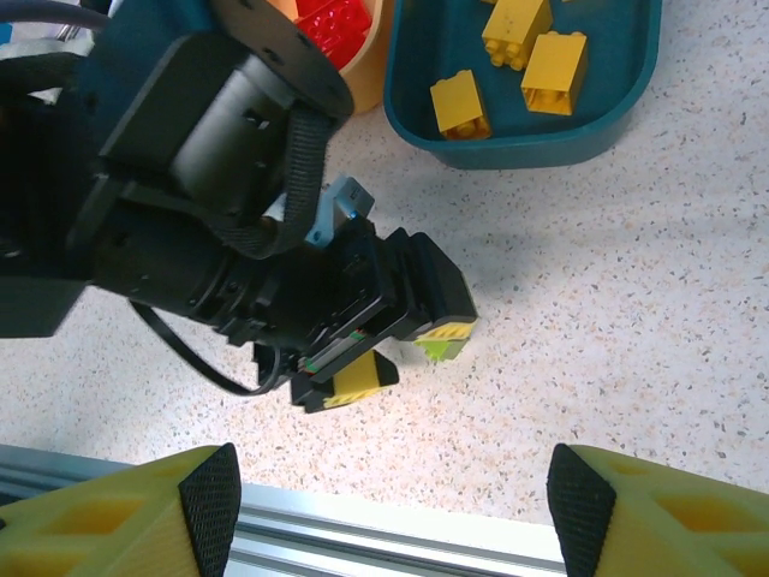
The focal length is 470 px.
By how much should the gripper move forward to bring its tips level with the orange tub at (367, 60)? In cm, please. 31.4 cm or so.
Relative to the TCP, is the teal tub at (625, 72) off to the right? yes
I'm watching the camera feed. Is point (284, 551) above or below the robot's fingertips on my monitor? In the image, point (284, 551) is below the robot's fingertips.
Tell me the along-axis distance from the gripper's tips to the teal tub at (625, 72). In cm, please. Still 27.8 cm.
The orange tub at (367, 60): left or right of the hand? For the orange tub at (367, 60), it's left.
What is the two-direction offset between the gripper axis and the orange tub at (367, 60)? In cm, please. You'd move 1.7 cm left and 7.3 cm up.
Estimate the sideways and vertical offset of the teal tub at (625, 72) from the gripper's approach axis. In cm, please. You'd move 15.8 cm right and 6.7 cm up.
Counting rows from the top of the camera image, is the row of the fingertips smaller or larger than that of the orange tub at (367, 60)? The row number is larger for the fingertips.
